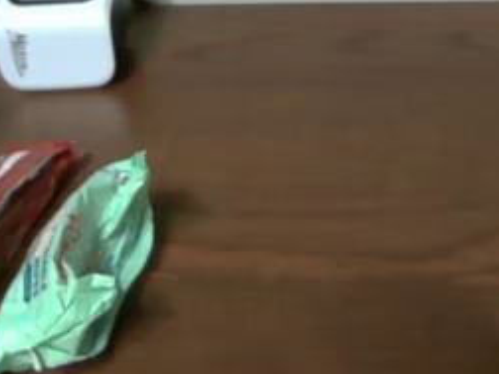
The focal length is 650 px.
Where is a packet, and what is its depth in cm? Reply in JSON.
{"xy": [88, 256], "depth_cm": 28.8}
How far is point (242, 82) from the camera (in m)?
0.487
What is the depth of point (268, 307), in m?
0.304
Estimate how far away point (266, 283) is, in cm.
31.8
